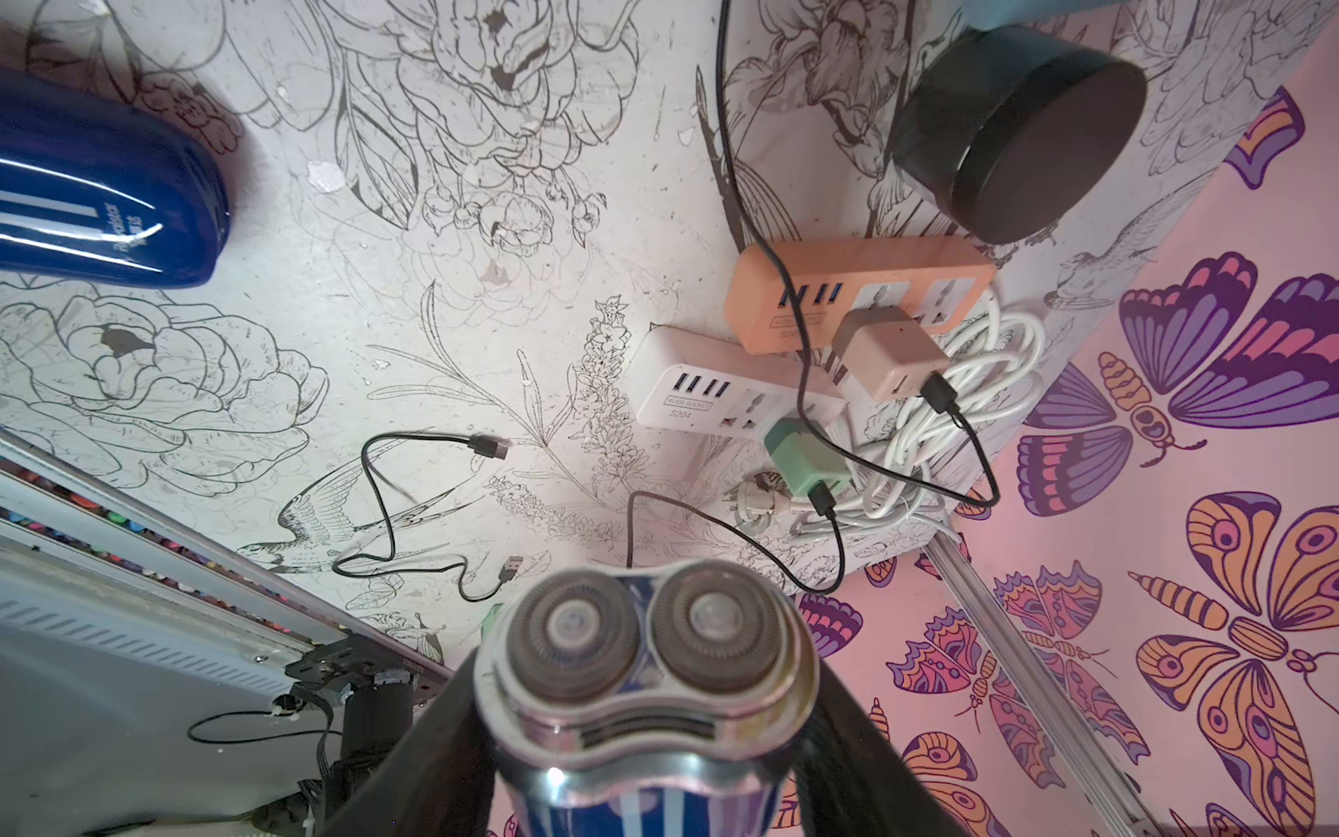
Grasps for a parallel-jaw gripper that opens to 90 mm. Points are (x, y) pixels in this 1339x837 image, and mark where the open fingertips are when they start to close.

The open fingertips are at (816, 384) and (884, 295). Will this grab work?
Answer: Yes

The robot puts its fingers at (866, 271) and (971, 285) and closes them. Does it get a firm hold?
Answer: No

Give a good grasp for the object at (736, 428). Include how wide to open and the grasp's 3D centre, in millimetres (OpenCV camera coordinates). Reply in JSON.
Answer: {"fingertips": [[925, 423], [965, 380]], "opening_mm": 30, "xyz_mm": [157, -4, 247]}

